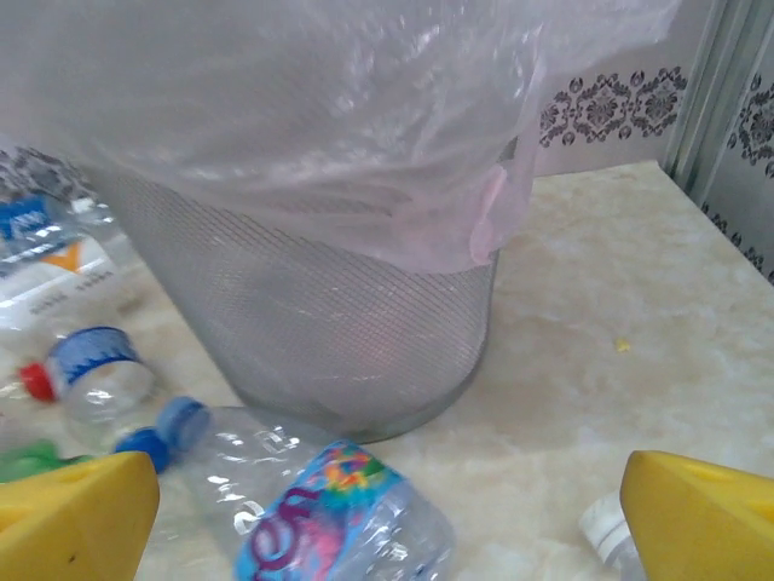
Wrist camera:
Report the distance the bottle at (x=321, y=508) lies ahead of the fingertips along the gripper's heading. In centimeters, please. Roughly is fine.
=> ~10 centimeters
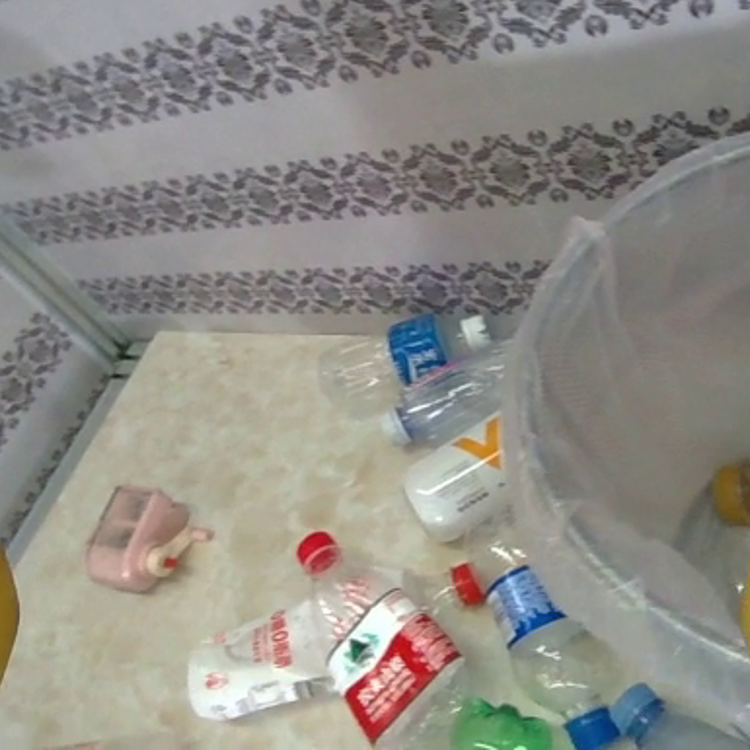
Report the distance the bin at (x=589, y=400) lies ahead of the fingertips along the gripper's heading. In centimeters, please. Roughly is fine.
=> ~26 centimeters
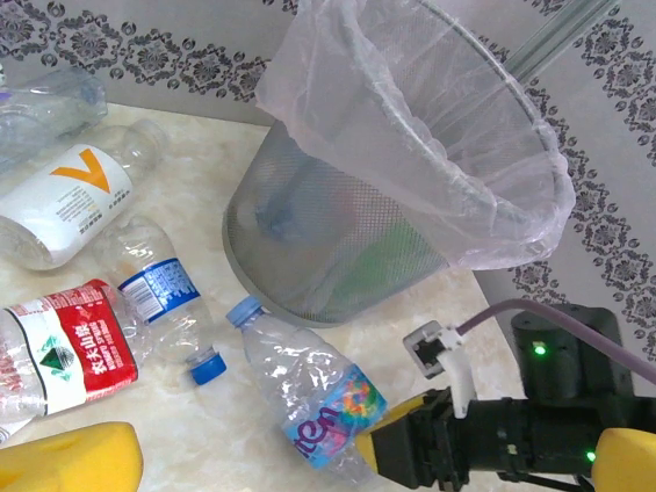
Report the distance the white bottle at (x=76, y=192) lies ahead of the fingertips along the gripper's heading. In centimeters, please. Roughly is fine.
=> ~29 centimeters
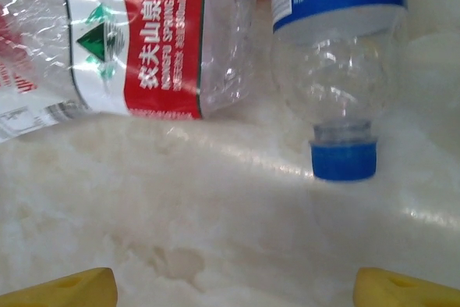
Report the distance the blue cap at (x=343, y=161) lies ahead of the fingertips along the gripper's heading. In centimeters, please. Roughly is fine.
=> ~6 centimeters
